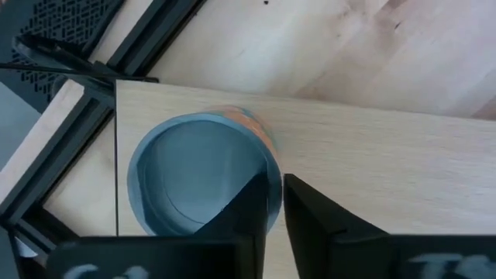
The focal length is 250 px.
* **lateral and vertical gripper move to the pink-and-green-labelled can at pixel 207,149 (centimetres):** 2.9 left; 1.5 up
